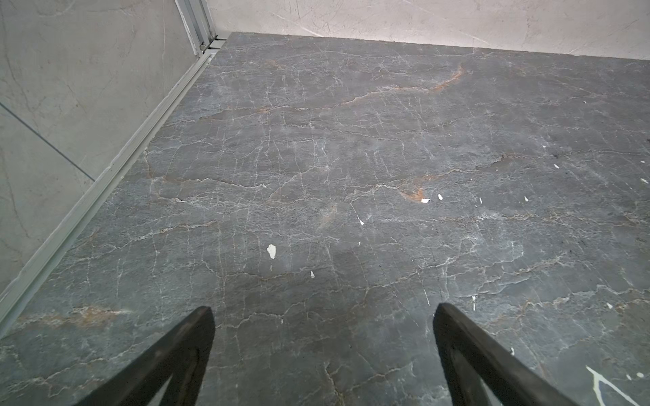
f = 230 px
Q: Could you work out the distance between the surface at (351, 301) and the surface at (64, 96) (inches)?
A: Straight line: 12.9 in.
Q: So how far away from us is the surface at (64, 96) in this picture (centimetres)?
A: The camera is 22.6 cm from the surface at (64, 96).
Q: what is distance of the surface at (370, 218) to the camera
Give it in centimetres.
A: 18.0 cm, roughly.
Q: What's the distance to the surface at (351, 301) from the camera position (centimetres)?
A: The depth is 14.7 cm.
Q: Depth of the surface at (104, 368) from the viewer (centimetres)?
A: Around 12.8 cm.
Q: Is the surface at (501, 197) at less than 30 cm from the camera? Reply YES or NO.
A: YES
